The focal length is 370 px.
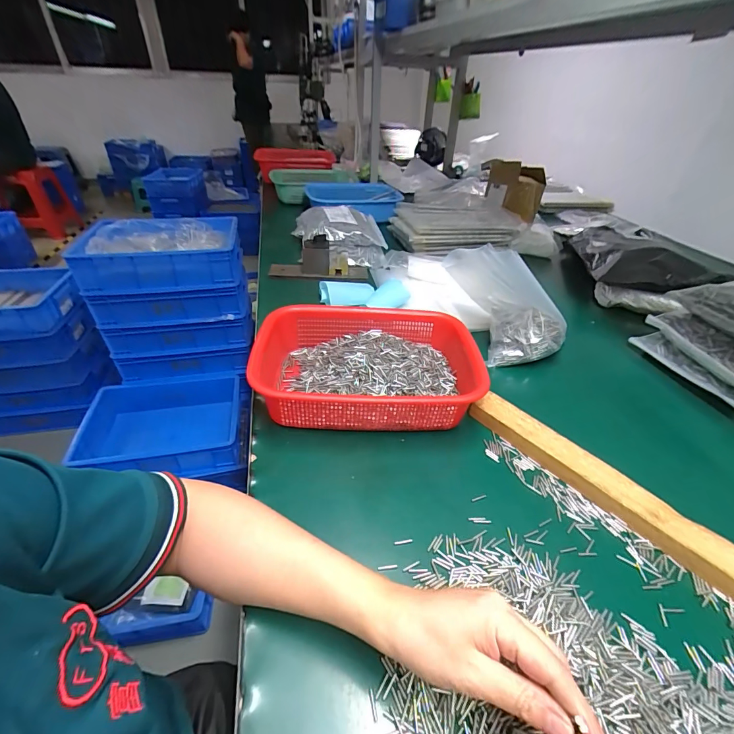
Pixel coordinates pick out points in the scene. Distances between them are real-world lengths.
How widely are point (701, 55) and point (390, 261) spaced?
3.979ft

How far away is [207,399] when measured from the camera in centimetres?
122.6

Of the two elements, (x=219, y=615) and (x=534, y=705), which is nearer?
(x=534, y=705)

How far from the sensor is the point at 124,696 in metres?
0.204

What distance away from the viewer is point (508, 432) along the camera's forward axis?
0.459m

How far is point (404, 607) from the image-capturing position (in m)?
0.240

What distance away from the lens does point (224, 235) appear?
46.16 inches

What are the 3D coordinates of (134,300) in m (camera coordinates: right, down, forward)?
(-0.627, -0.178, 1.002)

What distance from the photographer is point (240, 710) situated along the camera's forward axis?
254 mm

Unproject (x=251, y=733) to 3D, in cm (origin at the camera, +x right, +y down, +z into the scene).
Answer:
(-7.7, 24.3, 24.7)

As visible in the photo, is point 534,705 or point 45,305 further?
point 45,305

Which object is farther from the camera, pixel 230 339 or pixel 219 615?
pixel 230 339

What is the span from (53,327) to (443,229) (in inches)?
48.76

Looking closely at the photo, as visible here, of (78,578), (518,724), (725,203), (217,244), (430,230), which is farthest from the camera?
(725,203)

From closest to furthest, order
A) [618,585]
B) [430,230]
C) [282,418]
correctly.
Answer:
[618,585] < [282,418] < [430,230]

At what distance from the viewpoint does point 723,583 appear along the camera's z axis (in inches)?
12.94

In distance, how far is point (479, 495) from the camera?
401 millimetres

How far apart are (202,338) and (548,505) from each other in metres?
1.036

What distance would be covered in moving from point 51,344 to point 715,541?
1609 mm

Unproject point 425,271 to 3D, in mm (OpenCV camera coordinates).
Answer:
(125, -206, 800)

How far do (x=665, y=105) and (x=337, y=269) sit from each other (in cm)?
136.7

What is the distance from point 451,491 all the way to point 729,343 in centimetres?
46.7

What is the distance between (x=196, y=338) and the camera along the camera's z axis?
1124 millimetres
